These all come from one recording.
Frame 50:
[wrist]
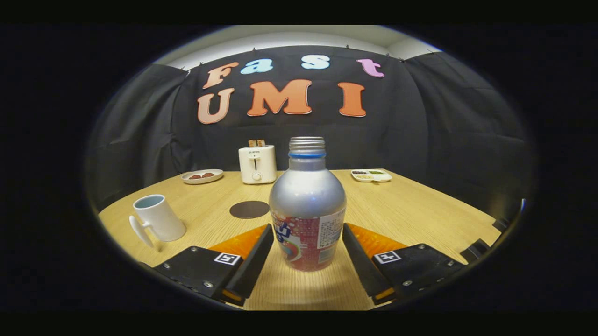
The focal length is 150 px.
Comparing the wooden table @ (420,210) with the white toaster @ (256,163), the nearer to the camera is the wooden table.
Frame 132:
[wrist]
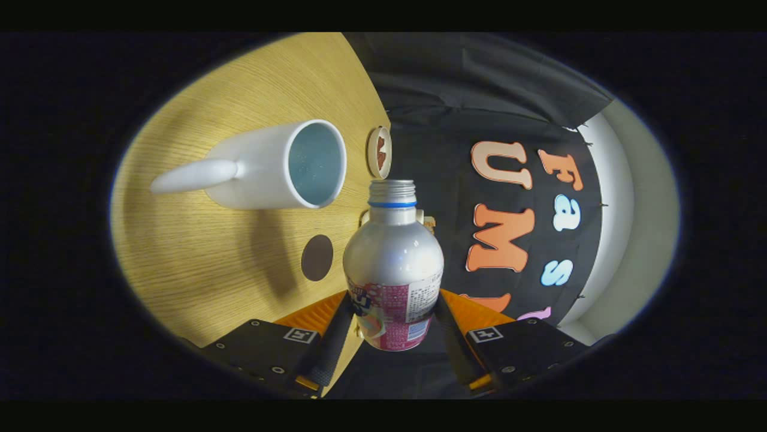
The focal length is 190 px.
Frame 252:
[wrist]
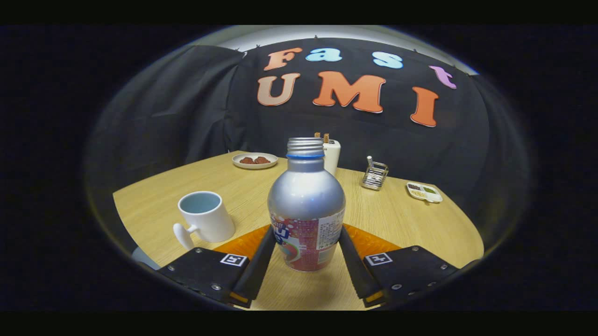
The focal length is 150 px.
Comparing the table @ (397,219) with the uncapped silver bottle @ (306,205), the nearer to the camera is the uncapped silver bottle.
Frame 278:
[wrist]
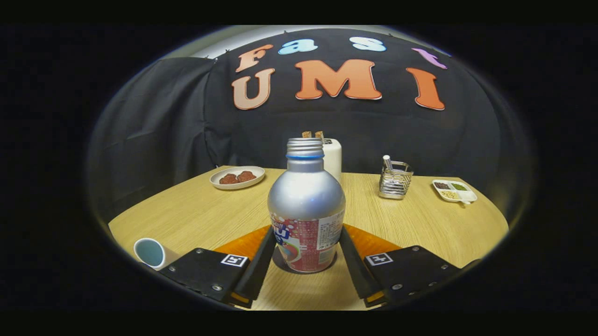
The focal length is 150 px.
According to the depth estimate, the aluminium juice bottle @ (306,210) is 0.102m from the camera.
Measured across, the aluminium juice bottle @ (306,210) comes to 0.061m.
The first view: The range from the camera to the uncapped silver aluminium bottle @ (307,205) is 0.107m.
